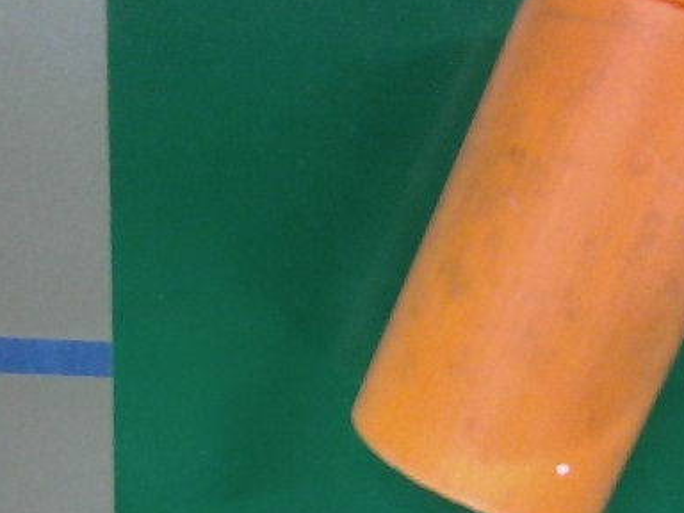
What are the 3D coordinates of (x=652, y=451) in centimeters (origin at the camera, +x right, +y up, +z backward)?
(6.2, -3.9, -16.1)

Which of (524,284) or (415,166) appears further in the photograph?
(415,166)

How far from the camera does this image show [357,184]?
157 mm

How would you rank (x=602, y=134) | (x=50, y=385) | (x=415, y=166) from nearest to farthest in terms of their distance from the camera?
1. (x=602, y=134)
2. (x=415, y=166)
3. (x=50, y=385)

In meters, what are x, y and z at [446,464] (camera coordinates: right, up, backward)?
(0.016, -0.033, -0.128)

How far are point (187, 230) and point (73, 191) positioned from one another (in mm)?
82

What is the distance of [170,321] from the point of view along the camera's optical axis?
160 millimetres

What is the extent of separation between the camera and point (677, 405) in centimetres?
15.9

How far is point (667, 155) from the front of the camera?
0.122 m

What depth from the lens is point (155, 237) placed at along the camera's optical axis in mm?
158

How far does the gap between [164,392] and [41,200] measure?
0.091 metres

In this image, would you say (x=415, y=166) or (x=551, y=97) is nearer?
(x=551, y=97)

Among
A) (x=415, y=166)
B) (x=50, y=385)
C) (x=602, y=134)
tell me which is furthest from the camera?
(x=50, y=385)

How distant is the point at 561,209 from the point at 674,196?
17 mm

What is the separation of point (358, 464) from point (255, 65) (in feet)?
0.258

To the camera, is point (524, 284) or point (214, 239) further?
point (214, 239)

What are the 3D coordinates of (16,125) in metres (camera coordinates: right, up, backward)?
(-0.085, 0.034, -0.225)

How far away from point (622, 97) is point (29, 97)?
162mm

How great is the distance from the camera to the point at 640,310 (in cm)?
12.6

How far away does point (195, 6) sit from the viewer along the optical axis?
0.507 feet

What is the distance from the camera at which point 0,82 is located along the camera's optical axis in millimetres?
224

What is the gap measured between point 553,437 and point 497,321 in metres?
0.020

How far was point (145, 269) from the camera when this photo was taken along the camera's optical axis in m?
0.159
